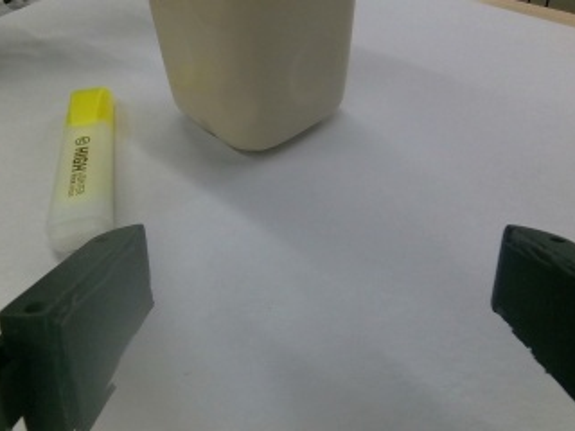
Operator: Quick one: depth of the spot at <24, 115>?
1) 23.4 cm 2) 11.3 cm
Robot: 1)
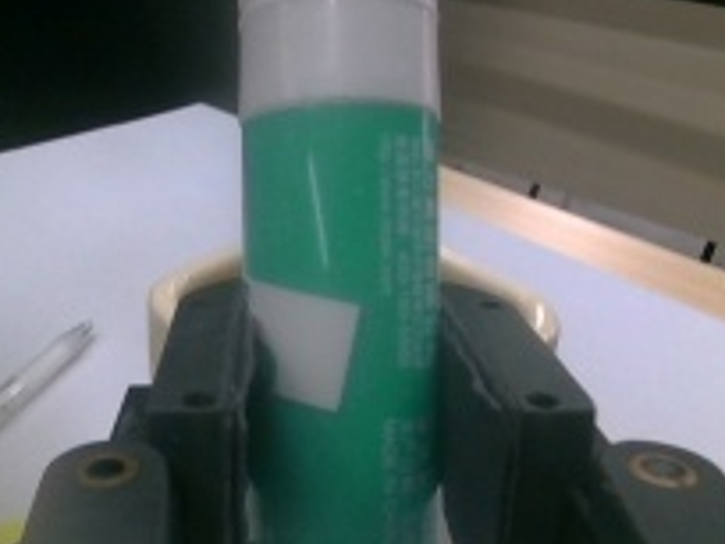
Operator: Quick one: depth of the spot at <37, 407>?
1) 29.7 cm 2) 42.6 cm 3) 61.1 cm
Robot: 1)
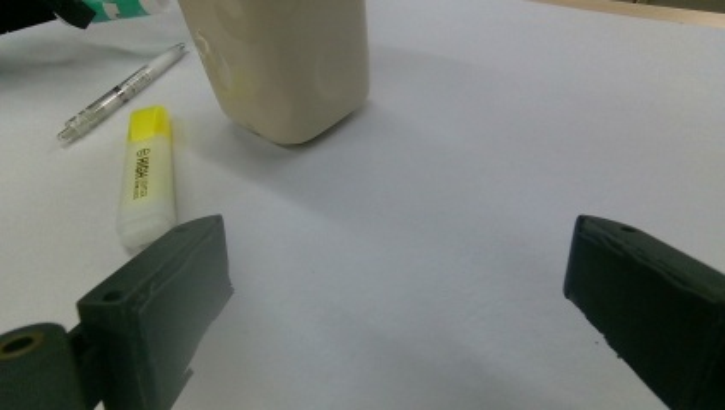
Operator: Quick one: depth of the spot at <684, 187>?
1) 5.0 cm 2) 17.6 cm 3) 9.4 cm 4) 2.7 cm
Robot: 2)
